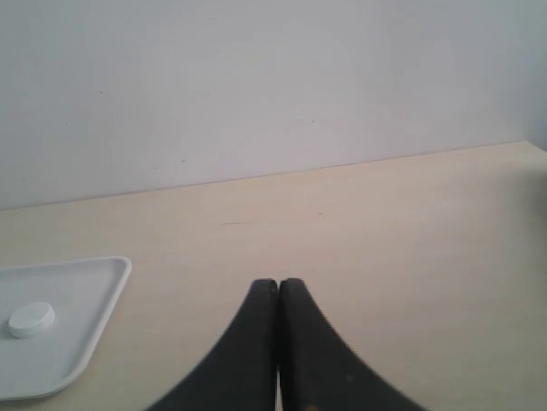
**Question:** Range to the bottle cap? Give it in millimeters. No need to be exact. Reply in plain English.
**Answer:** Approximately 444 millimetres.

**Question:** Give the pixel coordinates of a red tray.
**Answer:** I can't find the red tray in this picture.

